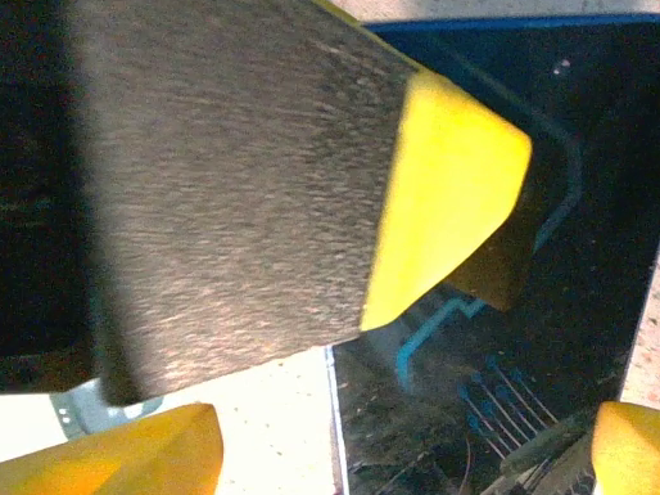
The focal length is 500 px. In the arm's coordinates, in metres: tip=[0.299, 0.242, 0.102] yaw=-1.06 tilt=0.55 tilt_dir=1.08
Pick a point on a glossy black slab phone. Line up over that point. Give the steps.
Glossy black slab phone: pixel (578, 251)
Where the gripper would land: (488, 339)
Offset right in the picture ≈ 0.030 m
Offset up in the picture ≈ 0.033 m
Picture right, in the arm's axes = (cos(yaw), sin(yaw)) = (cos(-1.06), sin(-1.06)) = (0.489, -0.872)
Picture up, in the arm's axes = (-sin(yaw), cos(yaw)) = (0.872, 0.489)
Move = offset right × picture right + offset up × picture up = 0.030 × (0.489, -0.872) + 0.033 × (0.872, 0.489) = (0.043, -0.010) m
Target = tip + move = (0.299, 0.242) + (0.043, -0.010) = (0.342, 0.232) m
Distance to move = √(0.043² + (-0.010)²) = 0.044 m
Lined up to begin with (within 0.02 m)? 0.044 ≥ 0.02, so no
